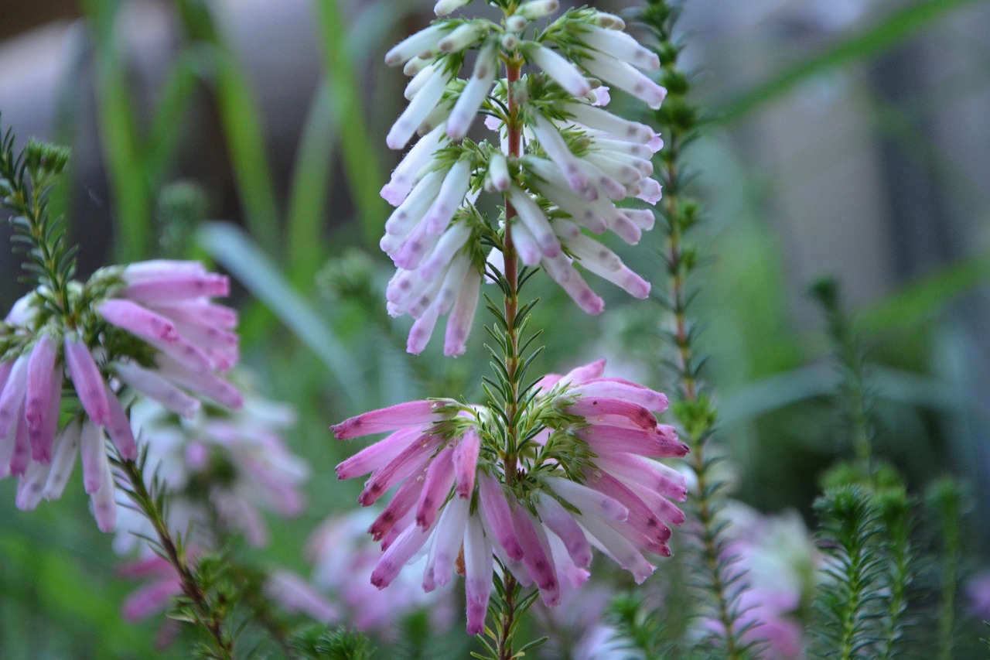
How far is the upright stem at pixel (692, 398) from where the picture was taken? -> roughly 0.392 m
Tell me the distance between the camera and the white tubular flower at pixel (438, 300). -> roughly 0.285 m
